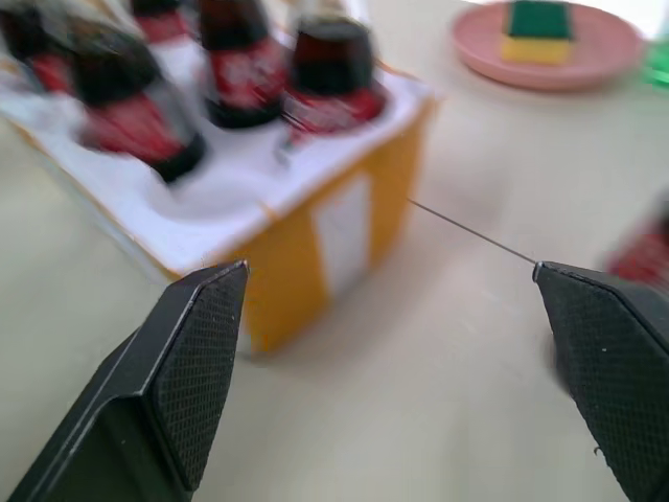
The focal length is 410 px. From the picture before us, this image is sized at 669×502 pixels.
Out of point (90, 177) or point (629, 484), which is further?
point (90, 177)

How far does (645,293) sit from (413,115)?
0.491ft

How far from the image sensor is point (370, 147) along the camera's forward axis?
0.19 m

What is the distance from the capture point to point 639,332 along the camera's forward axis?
6.5 cm

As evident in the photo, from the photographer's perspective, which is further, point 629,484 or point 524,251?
point 524,251

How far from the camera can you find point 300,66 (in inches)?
7.37

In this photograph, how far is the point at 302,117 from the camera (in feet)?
0.64

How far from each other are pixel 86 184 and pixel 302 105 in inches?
4.18

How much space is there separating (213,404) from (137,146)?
17.6 centimetres

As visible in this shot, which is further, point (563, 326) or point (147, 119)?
point (147, 119)

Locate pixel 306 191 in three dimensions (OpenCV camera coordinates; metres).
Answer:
(-0.010, -0.024, 0.173)

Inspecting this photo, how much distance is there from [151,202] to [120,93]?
0.06 meters

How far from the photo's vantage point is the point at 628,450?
2.66 inches

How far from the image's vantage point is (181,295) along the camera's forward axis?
2.88 inches

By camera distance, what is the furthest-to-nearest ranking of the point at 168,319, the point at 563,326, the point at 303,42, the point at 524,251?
the point at 524,251, the point at 303,42, the point at 563,326, the point at 168,319

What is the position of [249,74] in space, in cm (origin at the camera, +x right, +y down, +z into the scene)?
(-4.6, -10.0, 23.5)

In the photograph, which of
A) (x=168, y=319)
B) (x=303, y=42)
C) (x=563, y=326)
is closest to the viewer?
(x=168, y=319)

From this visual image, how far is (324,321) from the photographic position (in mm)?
240

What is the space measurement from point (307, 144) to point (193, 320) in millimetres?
140

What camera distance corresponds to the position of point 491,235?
10.95 inches

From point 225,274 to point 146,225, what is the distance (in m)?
0.10

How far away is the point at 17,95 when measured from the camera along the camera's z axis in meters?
0.24

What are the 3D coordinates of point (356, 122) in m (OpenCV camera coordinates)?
(0.013, -0.061, 0.199)
